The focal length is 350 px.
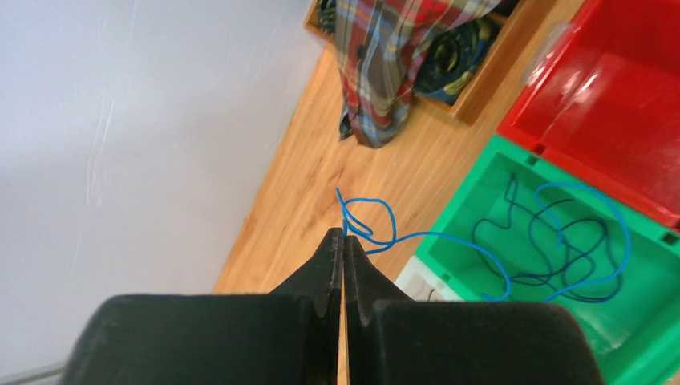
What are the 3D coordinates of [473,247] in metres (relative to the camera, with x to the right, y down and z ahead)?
(0.126, 0.051, 0.343)

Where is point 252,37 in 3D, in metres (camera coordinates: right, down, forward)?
(-0.117, -0.198, 0.428)

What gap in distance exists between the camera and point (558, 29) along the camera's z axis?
23.8 cm

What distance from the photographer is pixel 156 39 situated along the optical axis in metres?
0.37

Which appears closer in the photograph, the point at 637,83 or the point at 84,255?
the point at 637,83

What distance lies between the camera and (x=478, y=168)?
271mm

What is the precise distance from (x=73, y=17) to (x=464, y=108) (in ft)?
1.22

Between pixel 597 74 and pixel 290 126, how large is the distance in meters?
0.39

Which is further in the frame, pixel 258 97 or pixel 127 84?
pixel 258 97

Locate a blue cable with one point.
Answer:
(437,235)

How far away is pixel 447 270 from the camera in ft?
0.93

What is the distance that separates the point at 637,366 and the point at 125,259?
0.59 metres

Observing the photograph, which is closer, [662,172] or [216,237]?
[662,172]

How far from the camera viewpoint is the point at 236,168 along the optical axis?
0.53m

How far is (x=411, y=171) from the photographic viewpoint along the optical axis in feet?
1.31

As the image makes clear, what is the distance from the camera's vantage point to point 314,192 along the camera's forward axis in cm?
50.1

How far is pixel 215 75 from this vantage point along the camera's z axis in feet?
1.41

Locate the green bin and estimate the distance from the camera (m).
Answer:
[481,172], 0.269 m

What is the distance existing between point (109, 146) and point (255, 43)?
213mm
